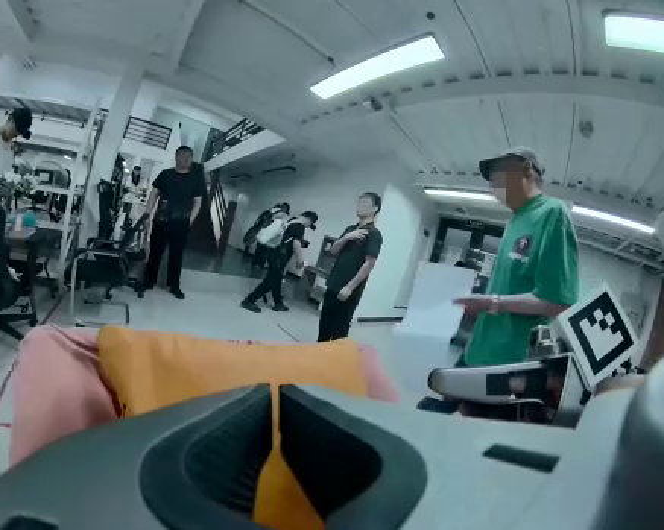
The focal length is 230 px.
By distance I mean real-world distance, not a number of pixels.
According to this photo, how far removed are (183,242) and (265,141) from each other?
2765 millimetres

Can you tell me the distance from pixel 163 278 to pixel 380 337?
3.373 meters

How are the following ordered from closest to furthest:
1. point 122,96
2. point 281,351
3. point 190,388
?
point 190,388, point 281,351, point 122,96

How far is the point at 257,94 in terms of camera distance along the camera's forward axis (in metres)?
2.656

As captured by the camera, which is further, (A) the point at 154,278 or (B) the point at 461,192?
(B) the point at 461,192

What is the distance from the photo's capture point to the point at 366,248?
1.822m

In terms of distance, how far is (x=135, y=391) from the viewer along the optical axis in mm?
146

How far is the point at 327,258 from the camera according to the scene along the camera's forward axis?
4213mm

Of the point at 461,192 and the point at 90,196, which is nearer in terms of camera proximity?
the point at 90,196

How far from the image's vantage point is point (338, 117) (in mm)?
2816

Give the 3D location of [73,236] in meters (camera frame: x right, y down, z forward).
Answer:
(-2.755, -0.370, 1.515)

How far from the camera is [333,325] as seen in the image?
1.892 m

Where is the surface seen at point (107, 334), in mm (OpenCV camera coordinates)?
(-226, 72, 158)

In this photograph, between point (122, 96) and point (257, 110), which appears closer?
point (122, 96)

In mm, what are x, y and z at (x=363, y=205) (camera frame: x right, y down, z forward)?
(276, -499, 1952)

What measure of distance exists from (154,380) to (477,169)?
14.187 ft

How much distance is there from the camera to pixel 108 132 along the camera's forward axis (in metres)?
1.568

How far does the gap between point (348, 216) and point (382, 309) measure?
192.8 cm

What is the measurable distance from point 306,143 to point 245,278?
2453 millimetres

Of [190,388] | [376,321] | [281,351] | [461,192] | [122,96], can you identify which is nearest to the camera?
[190,388]

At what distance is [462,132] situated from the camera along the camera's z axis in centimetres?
258.4

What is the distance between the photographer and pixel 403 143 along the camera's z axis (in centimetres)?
330.0

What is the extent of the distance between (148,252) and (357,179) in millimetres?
3528
